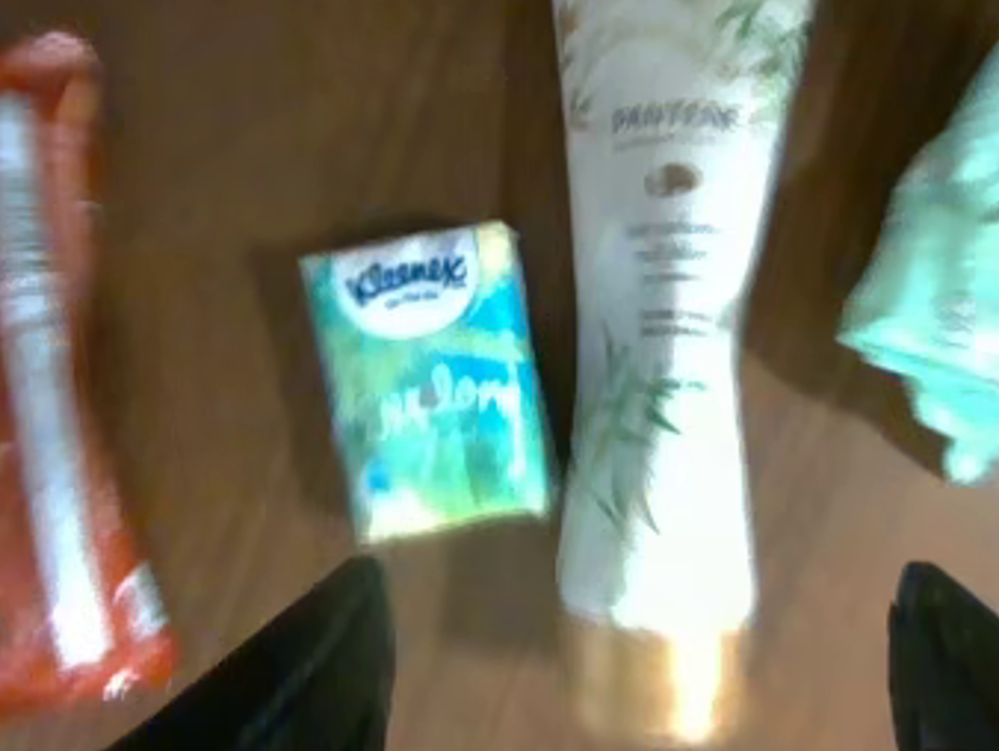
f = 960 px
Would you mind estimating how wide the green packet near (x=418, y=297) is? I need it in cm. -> 4.8
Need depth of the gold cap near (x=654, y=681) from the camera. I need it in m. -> 0.207
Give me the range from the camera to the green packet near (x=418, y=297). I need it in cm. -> 22.1
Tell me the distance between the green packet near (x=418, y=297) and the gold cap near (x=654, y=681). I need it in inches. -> 3.9
